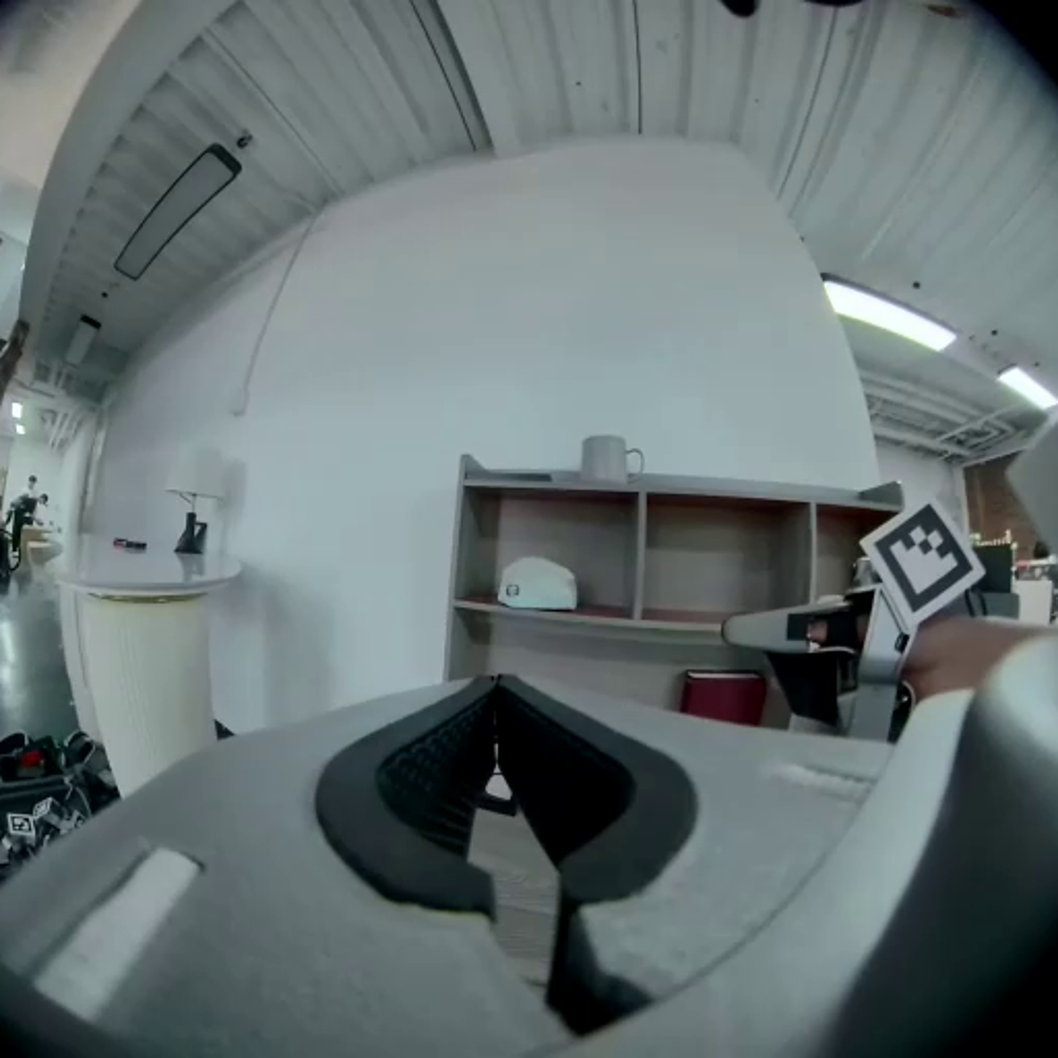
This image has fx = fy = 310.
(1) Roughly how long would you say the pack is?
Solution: 129 mm
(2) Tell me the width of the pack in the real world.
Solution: 87 mm
